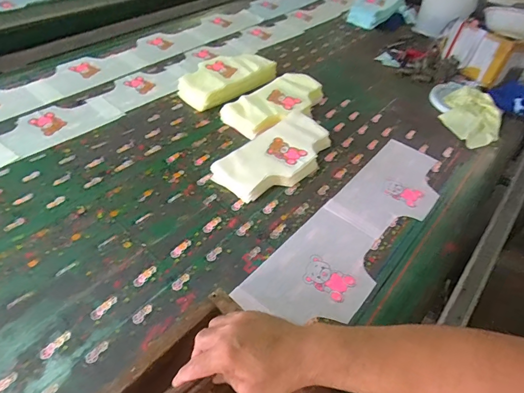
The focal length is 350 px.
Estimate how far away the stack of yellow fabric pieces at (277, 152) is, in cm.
79.6
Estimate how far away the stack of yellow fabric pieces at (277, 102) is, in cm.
93.1
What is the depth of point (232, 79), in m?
0.986
